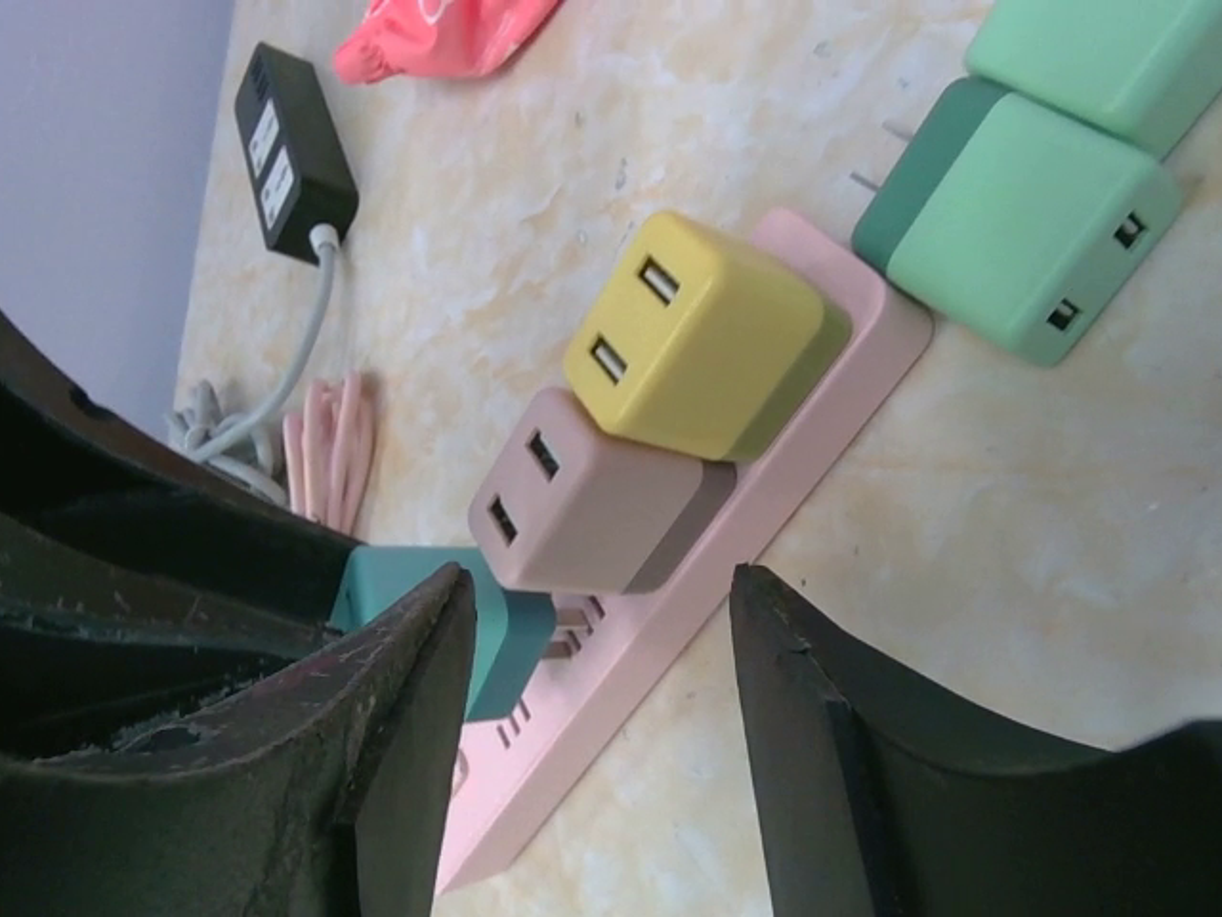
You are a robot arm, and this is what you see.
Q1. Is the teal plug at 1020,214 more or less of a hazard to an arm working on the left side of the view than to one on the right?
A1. Less

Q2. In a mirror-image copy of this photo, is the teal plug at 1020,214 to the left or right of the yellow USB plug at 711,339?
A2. Left

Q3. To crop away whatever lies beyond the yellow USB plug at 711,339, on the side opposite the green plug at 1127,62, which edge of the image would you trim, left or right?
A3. Left

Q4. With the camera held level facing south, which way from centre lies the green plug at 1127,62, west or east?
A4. West

